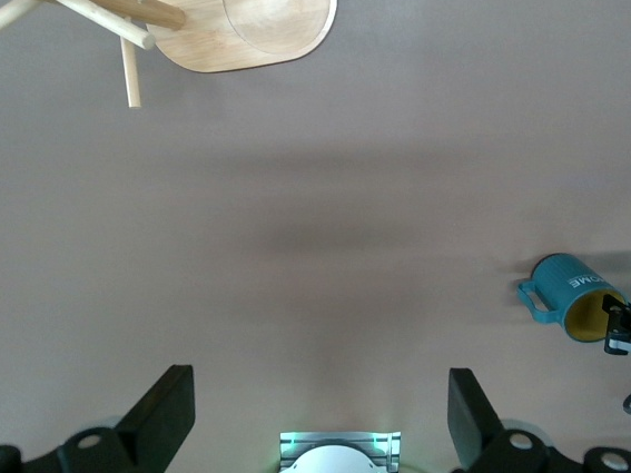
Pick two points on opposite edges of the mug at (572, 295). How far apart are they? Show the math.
Actual size ≈ 8.0 cm
Edge pixels: (553, 322), (592, 270)
Size in pixels = √((592 − 553)² + (322 − 270)²) = 65 px
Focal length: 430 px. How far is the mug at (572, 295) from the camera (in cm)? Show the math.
Depth = focal length × actual size / size in pixels = 430 × 8.0 / 65 = 52.9 cm
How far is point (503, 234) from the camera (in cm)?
58.3
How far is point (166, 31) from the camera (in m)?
0.474
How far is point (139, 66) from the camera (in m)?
0.499
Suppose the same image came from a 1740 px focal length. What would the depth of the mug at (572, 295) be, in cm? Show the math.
Depth = focal length × actual size / size in pixels = 1740 × 8.0 / 65 = 214.2 cm
